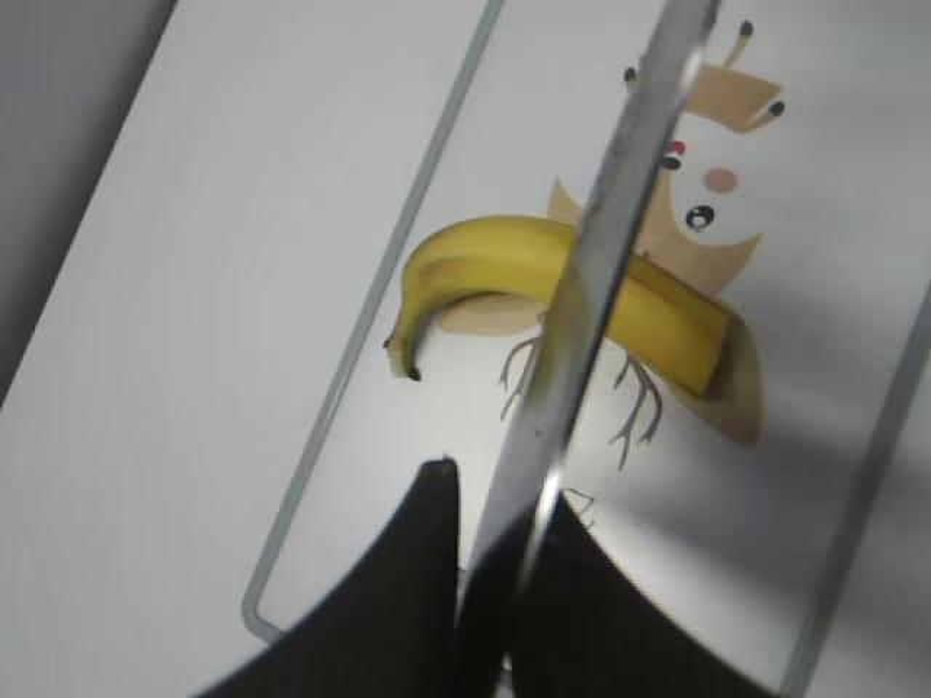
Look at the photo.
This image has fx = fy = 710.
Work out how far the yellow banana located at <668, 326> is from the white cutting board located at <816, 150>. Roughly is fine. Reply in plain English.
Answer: It's about 0.10 meters.
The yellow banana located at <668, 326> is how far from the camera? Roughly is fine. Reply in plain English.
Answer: It's about 0.27 meters away.
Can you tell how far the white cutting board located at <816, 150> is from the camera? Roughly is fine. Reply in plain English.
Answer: About 0.29 meters from the camera.
